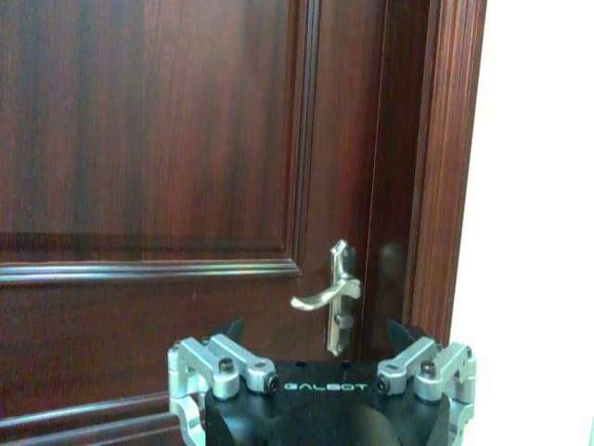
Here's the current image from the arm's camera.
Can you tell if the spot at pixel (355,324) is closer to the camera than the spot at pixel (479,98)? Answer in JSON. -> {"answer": false}
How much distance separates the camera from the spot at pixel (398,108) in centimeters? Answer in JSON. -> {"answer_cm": 45}
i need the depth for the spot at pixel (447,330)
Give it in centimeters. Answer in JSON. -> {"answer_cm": 44}
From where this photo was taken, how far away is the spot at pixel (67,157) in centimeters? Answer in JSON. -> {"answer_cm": 35}
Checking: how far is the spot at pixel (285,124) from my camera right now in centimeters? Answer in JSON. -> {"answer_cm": 44}
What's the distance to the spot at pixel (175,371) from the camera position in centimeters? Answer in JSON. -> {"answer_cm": 15}
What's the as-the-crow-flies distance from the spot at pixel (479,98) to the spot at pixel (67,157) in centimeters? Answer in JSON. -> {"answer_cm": 55}
